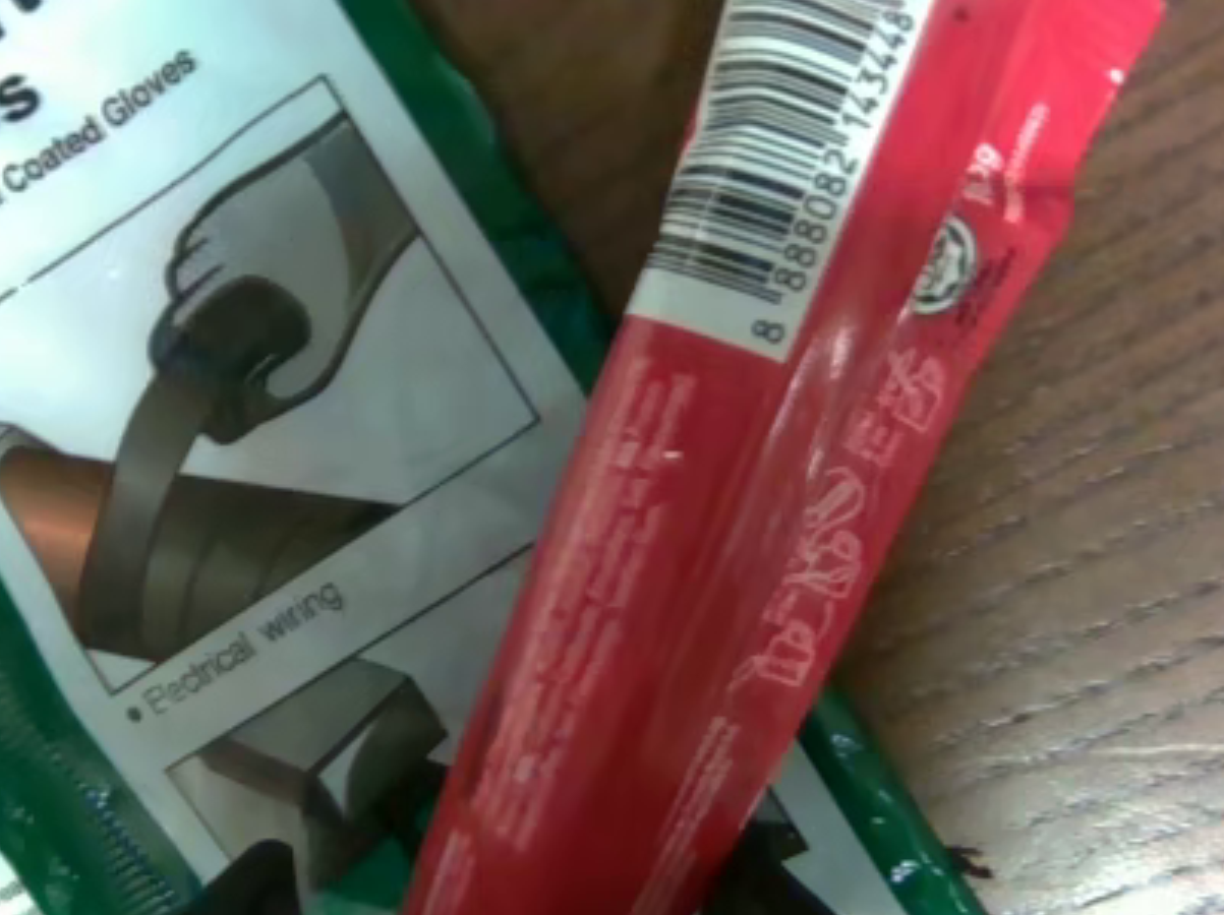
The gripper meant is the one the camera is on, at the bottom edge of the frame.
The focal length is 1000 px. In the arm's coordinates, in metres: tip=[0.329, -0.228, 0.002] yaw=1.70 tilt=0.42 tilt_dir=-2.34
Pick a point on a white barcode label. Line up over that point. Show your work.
White barcode label: at (810, 62)
Going straight down, the gripper lands at: (484, 898)
Error right in the picture: about 0.026 m
Error up in the picture: about 0.071 m
Picture right, in the arm's axes = (cos(yaw), sin(yaw)) = (cos(1.70), sin(1.70)) = (-0.129, 0.992)
Picture up, in the arm's axes = (-sin(yaw), cos(yaw)) = (-0.992, -0.129)
Move = error right * picture right + error up * picture up = 0.026 * (-0.129, 0.992) + 0.071 * (-0.992, -0.129) = (-0.074, 0.017) m
New position = tip + move = (0.329, -0.228) + (-0.074, 0.017) = (0.255, -0.211) m
Length of the move = sqrt((-0.074)^2 + 0.017^2) = 0.076 m
Lined up before the move (within 0.02 m)? 0.076 >= 0.02, so no
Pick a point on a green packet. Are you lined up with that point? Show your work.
Green packet: at (56, 321)
Going straight down, the gripper lands at: (484, 898)
Error right in the picture: about -0.042 m
Error up in the picture: about 0.055 m
Picture right, in the arm's axes = (cos(yaw), sin(yaw)) = (cos(1.70), sin(1.70)) = (-0.129, 0.992)
Picture up, in the arm's axes = (-sin(yaw), cos(yaw)) = (-0.992, -0.129)
Move = error right * picture right + error up * picture up = -0.042 * (-0.129, 0.992) + 0.055 * (-0.992, -0.129) = (-0.049, -0.049) m
New position = tip + move = (0.329, -0.228) + (-0.049, -0.049) = (0.280, -0.277) m
Length of the move = sqrt((-0.049)^2 + (-0.049)^2) = 0.069 m
Lined up (within 0.02 m)? 0.069 >= 0.02, so no
